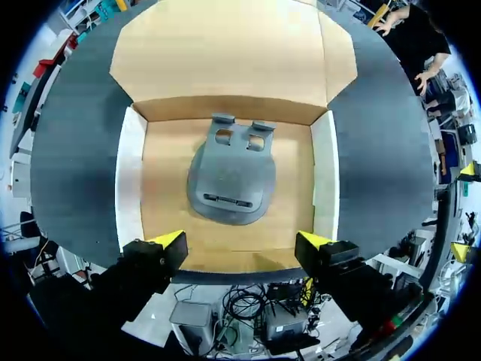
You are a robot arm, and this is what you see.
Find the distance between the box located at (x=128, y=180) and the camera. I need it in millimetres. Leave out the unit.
132
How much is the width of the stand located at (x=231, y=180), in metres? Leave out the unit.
0.078
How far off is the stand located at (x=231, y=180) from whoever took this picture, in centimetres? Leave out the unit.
13.3
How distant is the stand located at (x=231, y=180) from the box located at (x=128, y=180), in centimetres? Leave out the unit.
10.6
